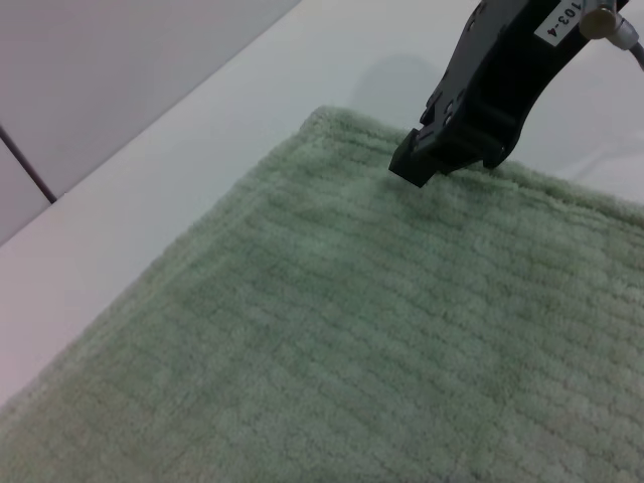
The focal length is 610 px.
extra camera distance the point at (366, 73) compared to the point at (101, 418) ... 129 mm.
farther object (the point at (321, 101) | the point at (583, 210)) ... The point at (321, 101).
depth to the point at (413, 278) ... 274 mm.
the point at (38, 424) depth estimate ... 264 mm.
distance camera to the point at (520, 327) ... 249 mm.
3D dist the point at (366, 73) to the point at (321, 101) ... 35 mm.
